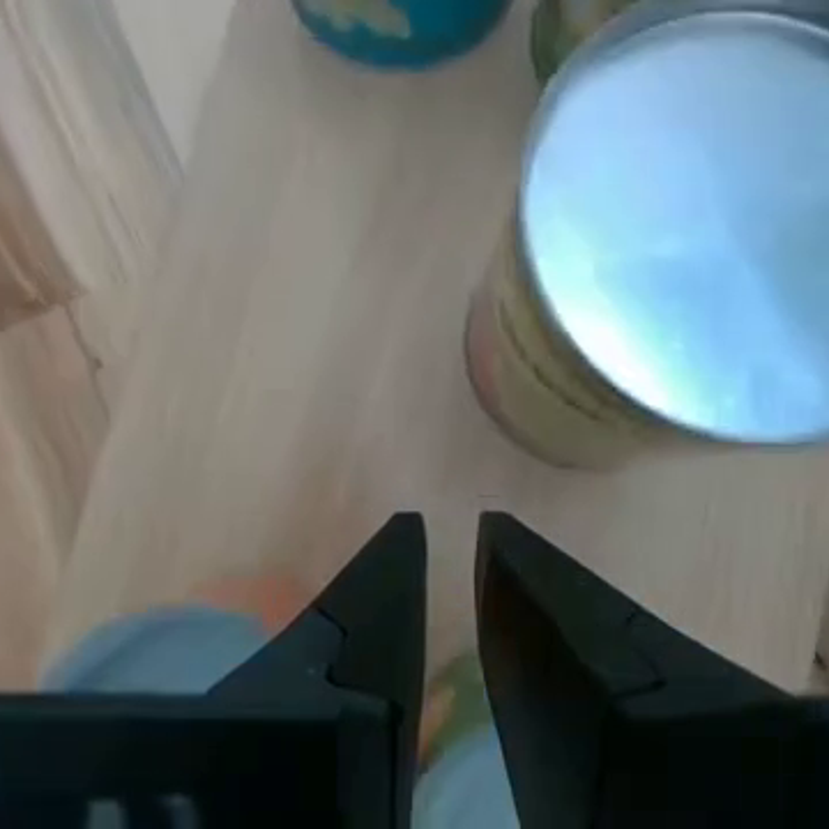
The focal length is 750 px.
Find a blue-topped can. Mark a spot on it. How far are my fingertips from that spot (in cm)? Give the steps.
Where the fingertips would meet: at (456, 547), depth ≈ 10.9 cm
Blue-topped can: at (390, 33), depth ≈ 19.6 cm
Forward = object depth - fingertip depth = 19.6 - 10.9 = 8.7 cm
Right of the fingertips ≈ -0.9 cm
Down from the fingertips ≈ -12.1 cm
Distance = sqrt(forward^2 + right^2 + down^2) = sqrt(8.7^2 + (-0.9)^2 + (-12.1)^2) = 14.9 cm
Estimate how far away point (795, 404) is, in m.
0.105
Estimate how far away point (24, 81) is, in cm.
26.7
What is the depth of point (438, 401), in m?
0.203
